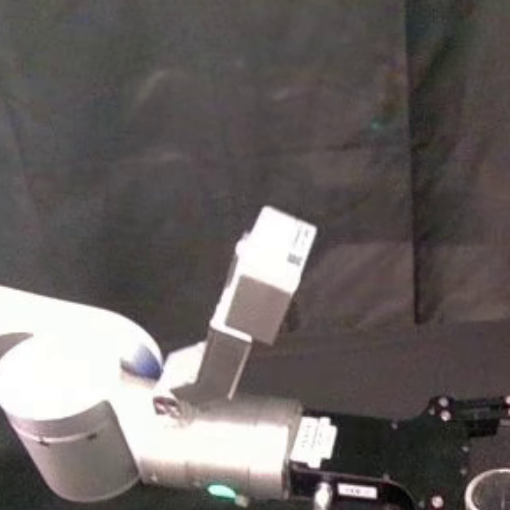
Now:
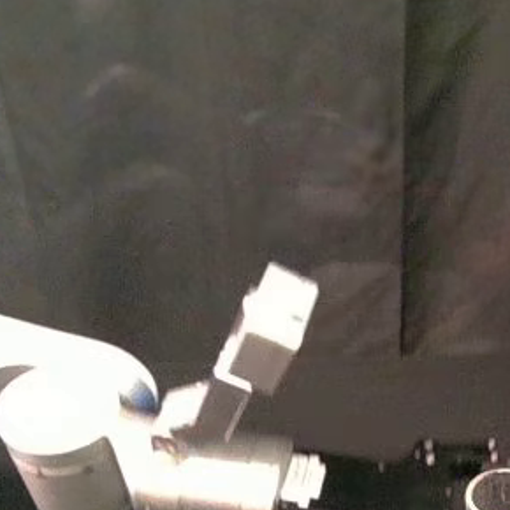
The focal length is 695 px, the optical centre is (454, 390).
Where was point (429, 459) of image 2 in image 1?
[445, 416]
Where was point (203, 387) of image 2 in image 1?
[203, 344]
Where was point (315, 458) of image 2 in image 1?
[326, 419]
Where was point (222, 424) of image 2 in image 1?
[224, 381]
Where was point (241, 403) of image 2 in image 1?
[243, 357]
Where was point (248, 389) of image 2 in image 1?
[248, 340]
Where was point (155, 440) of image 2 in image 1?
[157, 402]
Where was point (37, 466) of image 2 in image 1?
[38, 433]
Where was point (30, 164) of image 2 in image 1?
[29, 141]
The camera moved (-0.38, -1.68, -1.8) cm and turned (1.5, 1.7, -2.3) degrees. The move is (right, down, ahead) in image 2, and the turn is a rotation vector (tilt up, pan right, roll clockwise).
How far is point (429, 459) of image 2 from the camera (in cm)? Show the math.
Same point in image 1: (445, 416)
Lens distortion: small
With the camera's turn undone = (445, 416) rotated by (-1.5, -1.7, 2.3) degrees = (423, 433)
Disparity in y = 433 − 459 = -26 px
Pixels from centre = 433 − 390 = 43 px
Depth = (focal length × move down − pixels from centre × move ahead) / disparity = (695 × (-1.68) − 43 × (-1.8)) / (-26) = (-1167.6 − (-77.4)) / (-26) = -1090.2 / (-26) = 41.9 cm
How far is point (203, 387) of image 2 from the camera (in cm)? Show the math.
Same point in image 1: (203, 344)
Lens distortion: small
With the camera's turn undone = (203, 344) rotated by (-1.5, -1.7, 2.3) degrees = (182, 351)
Disparity in y = 351 − 387 = -36 px
Pixels from centre = 351 − 390 = -39 px
Depth = (focal length × move down − pixels from centre × move ahead) / disparity = (695 × (-1.68) − (-39) × (-1.8)) / (-36) = (-1167.6 − 70.2) / (-36) = -1237.8 / (-36) = 34.4 cm
